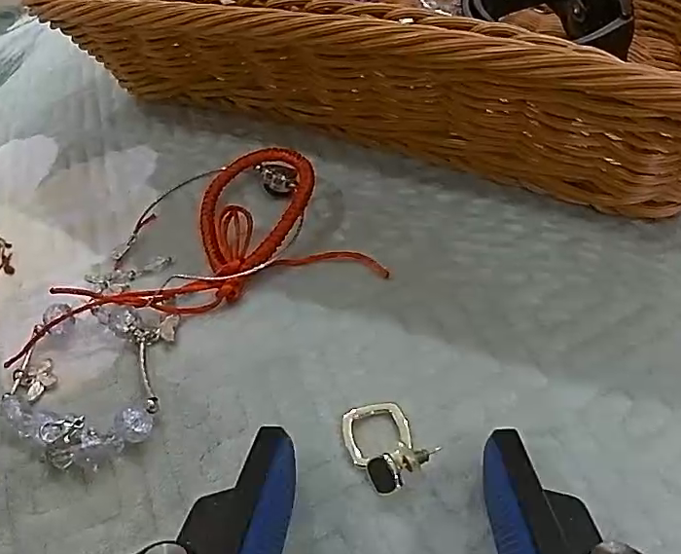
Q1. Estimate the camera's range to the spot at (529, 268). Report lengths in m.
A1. 0.158 meters.

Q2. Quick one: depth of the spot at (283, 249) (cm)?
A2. Roughly 17.1 centimeters.

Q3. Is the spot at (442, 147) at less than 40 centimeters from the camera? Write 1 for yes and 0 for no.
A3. 1

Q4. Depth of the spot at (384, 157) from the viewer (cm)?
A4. 19.7 centimeters, roughly.

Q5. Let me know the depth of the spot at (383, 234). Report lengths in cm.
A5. Depth: 17.2 centimeters.

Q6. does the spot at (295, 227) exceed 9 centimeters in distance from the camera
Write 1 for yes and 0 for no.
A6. 1

